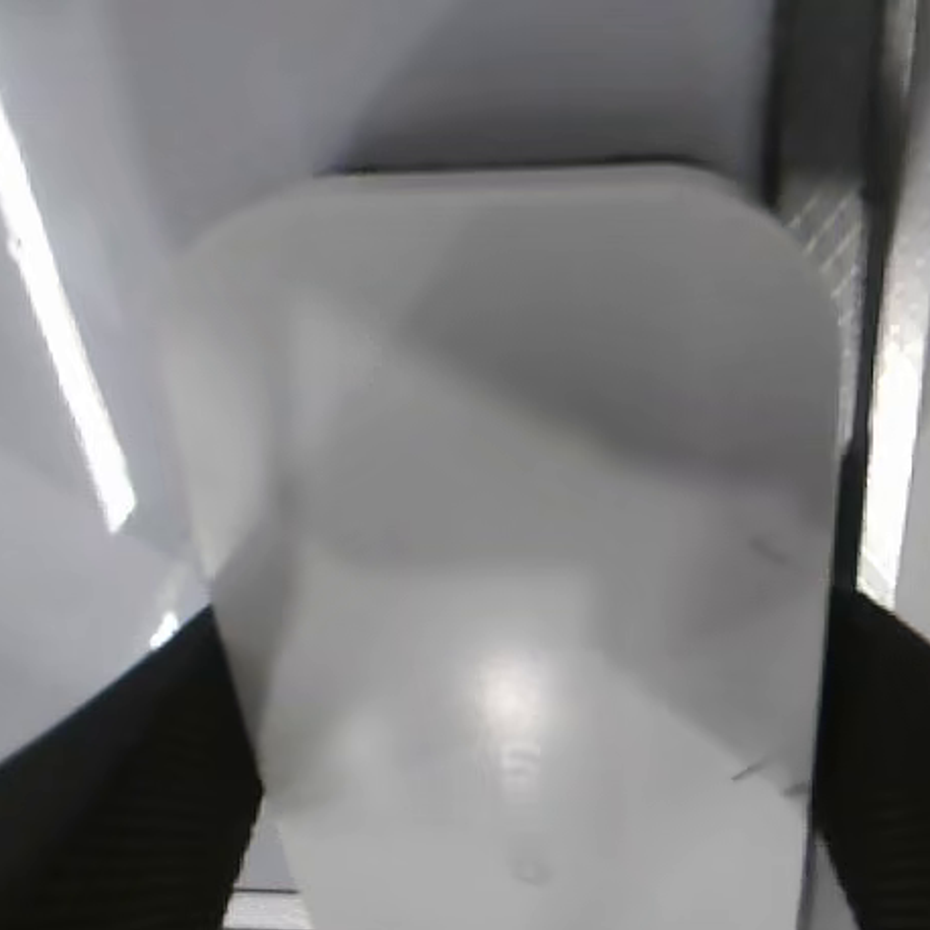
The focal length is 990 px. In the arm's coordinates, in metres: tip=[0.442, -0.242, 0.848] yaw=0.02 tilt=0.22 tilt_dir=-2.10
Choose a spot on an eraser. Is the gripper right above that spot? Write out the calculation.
Eraser: pixel (520, 571)
Where the gripper would land: (533, 659)
Gap right in the image: about 0.000 m
Gap up in the image: about 0.025 m
Image right, in the arm's axes = (cos(yaw), sin(yaw)) = (cos(0.02), sin(0.02)) = (1.000, 0.020)
Image up, in the arm's axes = (-sin(yaw), cos(yaw)) = (-0.020, 1.000)
Move = gap right * image right + gap up * image up = 0.000 * (1.000, 0.020) + 0.025 * (-0.020, 1.000) = (-0.001, 0.025) m
Goal = tip + move = (0.442, -0.242) + (-0.001, 0.025) = (0.441, -0.217) m
Distance to move = sqrt((-0.001)^2 + 0.025^2) = 0.025 m
Lined up (within 0.02 m)? 0.025 >= 0.02, so no
